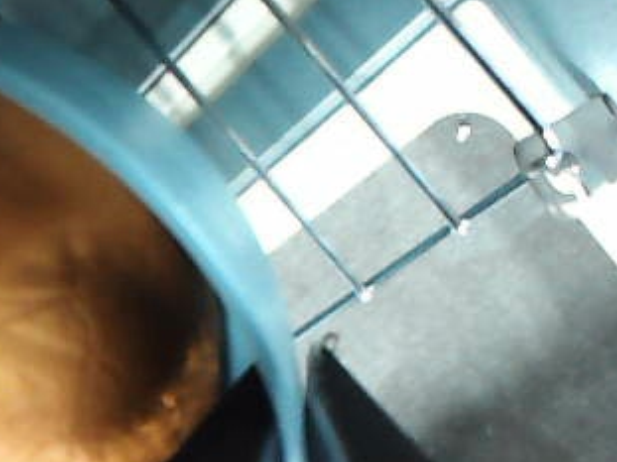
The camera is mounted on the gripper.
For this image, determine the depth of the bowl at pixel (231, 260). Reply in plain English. Roughly 0.103m.
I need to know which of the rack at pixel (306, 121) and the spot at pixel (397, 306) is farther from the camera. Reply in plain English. The spot at pixel (397, 306) is further.
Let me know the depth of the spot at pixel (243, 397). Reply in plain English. The spot at pixel (243, 397) sits about 0.112m away.
